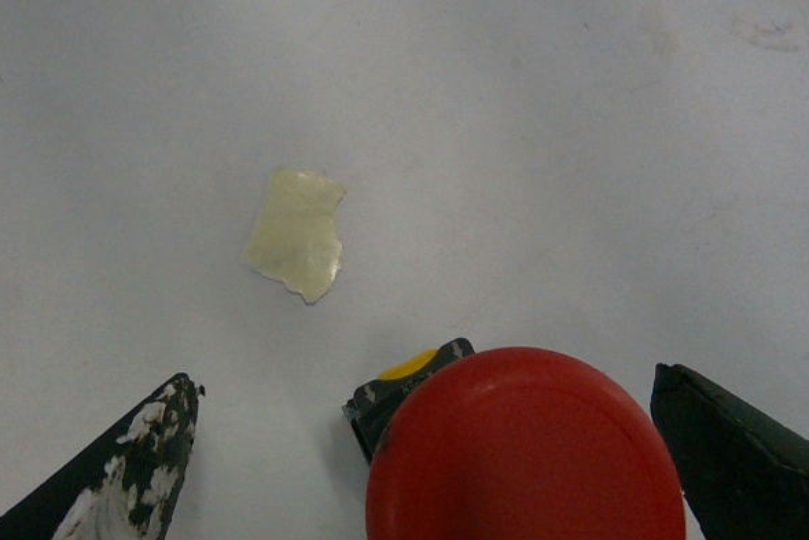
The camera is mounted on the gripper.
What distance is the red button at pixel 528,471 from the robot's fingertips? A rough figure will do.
Approximately 36 mm.
